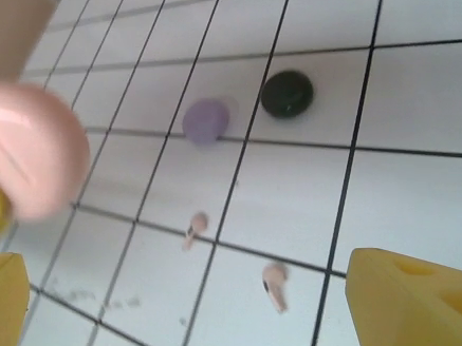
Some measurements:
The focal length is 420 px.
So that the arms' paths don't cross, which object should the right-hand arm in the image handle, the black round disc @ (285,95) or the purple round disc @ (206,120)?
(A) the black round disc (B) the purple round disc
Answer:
(A)
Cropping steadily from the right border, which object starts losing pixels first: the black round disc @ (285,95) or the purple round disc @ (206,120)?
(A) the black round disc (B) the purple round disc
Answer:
(A)
